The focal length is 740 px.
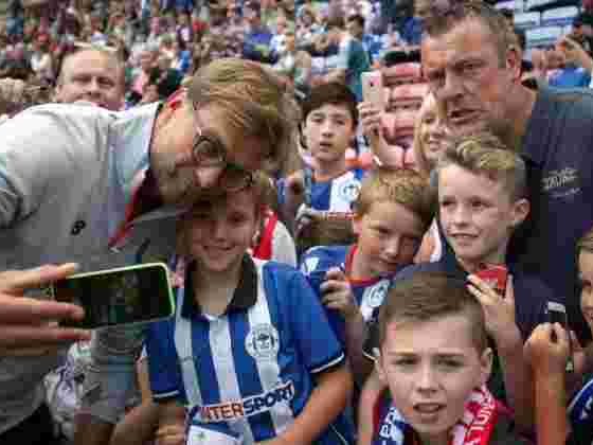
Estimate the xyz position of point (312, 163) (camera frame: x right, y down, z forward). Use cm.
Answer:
(10, -35, 437)

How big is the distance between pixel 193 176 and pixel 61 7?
27.2 m

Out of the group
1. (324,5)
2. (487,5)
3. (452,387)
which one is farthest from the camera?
(324,5)

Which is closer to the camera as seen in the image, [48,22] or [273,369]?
[273,369]

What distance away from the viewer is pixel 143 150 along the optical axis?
1793mm

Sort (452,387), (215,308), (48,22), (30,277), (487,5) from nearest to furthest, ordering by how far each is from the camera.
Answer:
(30,277) < (452,387) < (215,308) < (487,5) < (48,22)

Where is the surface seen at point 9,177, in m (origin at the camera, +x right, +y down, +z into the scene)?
(-0.60, -0.09, 1.52)

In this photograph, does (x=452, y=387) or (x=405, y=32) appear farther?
(x=405, y=32)

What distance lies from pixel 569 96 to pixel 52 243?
1834 mm

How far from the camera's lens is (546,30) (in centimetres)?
1158

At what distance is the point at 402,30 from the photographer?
1181 cm

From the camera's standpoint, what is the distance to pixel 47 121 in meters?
1.65

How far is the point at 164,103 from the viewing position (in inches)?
74.6

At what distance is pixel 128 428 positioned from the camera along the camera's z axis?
266 cm

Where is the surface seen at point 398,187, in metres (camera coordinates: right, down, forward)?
(0.40, -0.14, 2.90)

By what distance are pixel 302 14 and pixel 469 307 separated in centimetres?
1287

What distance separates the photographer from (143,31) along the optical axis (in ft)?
70.4

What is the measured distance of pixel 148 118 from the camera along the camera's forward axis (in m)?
1.84

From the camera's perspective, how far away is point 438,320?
6.56ft

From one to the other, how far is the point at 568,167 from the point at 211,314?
4.19 ft

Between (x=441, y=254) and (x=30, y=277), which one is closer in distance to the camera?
(x=30, y=277)

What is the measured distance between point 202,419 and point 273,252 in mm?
1298

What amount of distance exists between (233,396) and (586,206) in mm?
1311
